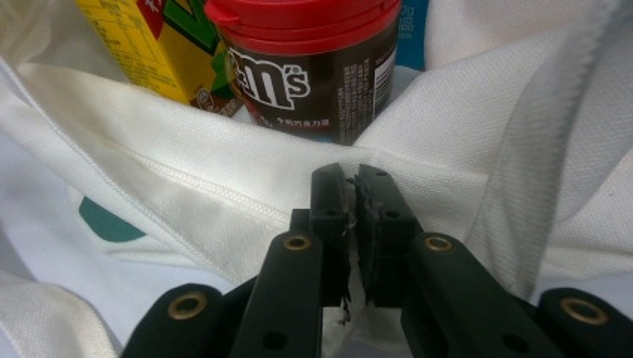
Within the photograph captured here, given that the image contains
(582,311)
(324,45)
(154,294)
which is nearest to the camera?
(582,311)

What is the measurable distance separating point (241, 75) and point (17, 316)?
4.57 inches

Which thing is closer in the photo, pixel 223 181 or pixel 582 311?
pixel 582 311

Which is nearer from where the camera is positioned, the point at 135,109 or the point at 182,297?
the point at 182,297

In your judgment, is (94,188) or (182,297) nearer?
(182,297)

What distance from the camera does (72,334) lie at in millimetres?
108

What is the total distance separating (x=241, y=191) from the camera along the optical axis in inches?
4.74

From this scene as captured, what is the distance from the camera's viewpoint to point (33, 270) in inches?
5.05

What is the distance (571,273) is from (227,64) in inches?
6.23

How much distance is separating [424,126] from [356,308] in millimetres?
61

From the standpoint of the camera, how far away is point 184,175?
0.407ft

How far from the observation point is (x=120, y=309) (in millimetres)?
116

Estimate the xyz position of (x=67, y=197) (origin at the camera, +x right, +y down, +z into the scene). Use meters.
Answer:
(-0.115, 0.009, 0.149)

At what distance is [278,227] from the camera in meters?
0.101

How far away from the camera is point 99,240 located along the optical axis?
0.436ft

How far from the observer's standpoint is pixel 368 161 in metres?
0.105

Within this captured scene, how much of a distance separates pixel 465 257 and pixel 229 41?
0.294 ft

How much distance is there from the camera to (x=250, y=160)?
0.380 ft

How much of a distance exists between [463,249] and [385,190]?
23 millimetres

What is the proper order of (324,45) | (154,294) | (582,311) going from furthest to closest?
(154,294) > (324,45) > (582,311)

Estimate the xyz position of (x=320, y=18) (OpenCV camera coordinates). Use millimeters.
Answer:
(1, -43, 87)

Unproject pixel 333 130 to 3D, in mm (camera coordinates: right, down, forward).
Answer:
(7, -18, 121)

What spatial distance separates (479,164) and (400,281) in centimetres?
5.1
